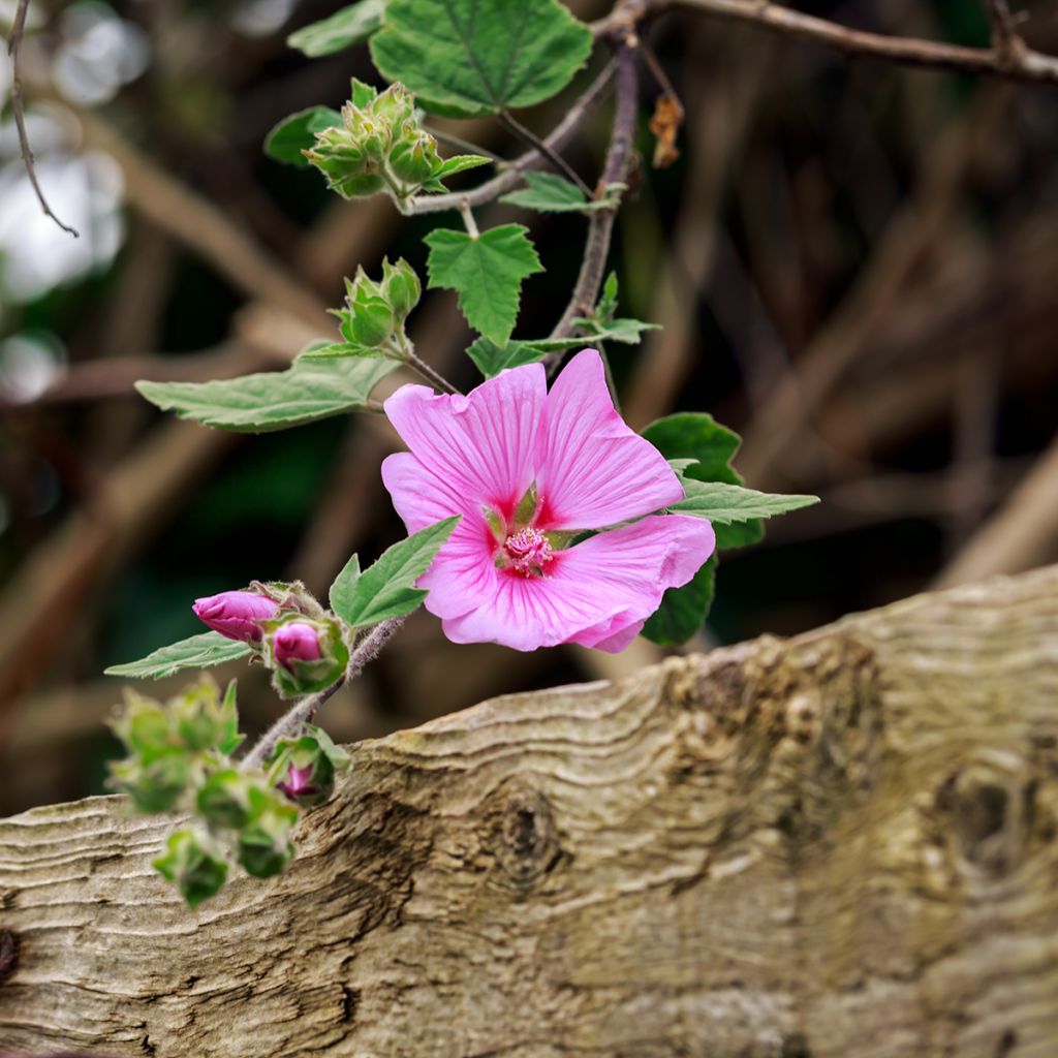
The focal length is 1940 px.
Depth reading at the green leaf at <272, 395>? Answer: Roughly 40.5 centimeters.
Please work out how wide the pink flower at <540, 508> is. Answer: The pink flower at <540, 508>: about 6.5 centimeters.
